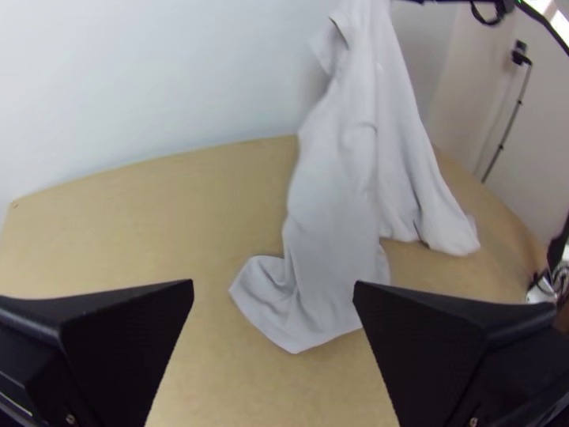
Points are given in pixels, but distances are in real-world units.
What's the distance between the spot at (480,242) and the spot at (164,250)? ~622 mm
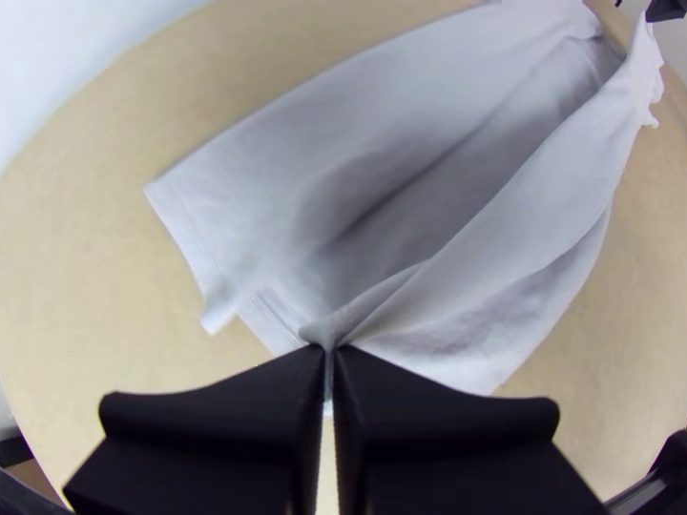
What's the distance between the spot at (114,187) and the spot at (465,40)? ~357 mm
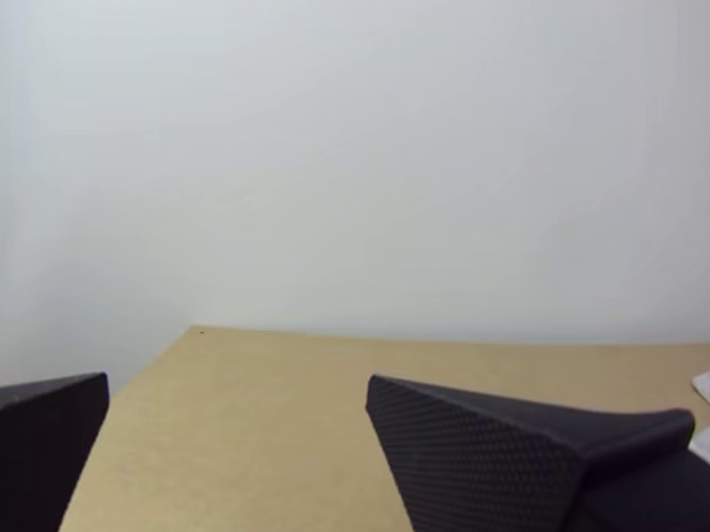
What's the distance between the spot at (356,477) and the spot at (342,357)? ~226 mm
